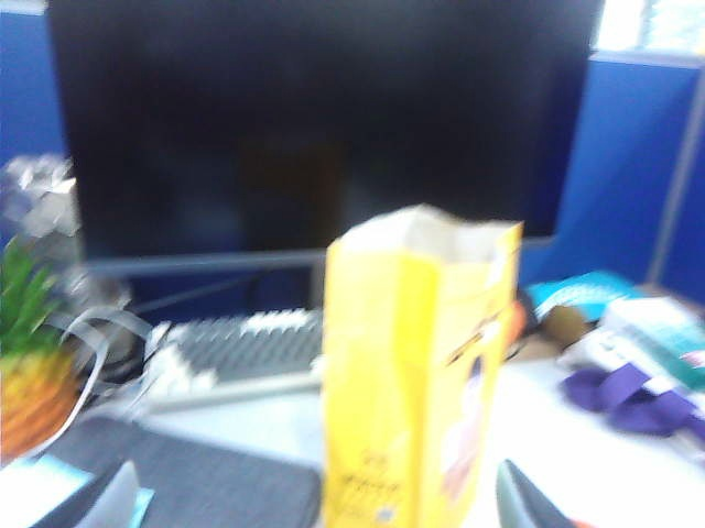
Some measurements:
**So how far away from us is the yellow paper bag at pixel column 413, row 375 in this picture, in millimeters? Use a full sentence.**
Along the camera's viewing axis, the yellow paper bag at pixel column 413, row 375 is 334 mm out.

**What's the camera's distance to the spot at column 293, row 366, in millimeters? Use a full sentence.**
In this image, the depth of the spot at column 293, row 366 is roughly 638 mm.

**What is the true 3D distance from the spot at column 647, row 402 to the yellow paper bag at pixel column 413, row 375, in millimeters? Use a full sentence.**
The yellow paper bag at pixel column 413, row 375 lies at a distance from the spot at column 647, row 402 of about 413 mm.

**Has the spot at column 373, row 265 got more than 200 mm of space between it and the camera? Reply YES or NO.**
YES

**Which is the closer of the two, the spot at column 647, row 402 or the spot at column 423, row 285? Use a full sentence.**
Of the spot at column 647, row 402 and the spot at column 423, row 285, the one in front from the camera's view is the spot at column 423, row 285.

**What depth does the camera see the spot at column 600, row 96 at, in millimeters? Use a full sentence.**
The depth of the spot at column 600, row 96 is 823 mm.

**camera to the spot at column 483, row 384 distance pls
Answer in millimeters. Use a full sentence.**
The depth of the spot at column 483, row 384 is 405 mm.

